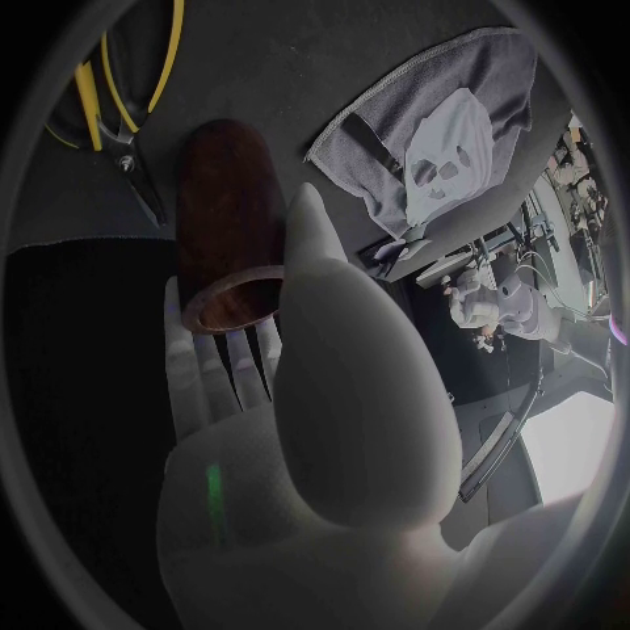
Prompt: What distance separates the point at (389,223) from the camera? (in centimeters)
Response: About 28.7 cm from the camera.

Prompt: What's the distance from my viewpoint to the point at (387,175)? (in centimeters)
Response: The camera is 17.7 cm from the point at (387,175).

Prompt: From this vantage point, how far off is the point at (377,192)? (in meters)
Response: I'd say 0.198 m.

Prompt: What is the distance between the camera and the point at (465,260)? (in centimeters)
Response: I'd say 115.0 cm.

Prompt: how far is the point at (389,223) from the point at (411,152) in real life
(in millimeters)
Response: Just about 140 mm.

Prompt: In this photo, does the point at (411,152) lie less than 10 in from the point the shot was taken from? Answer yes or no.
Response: yes

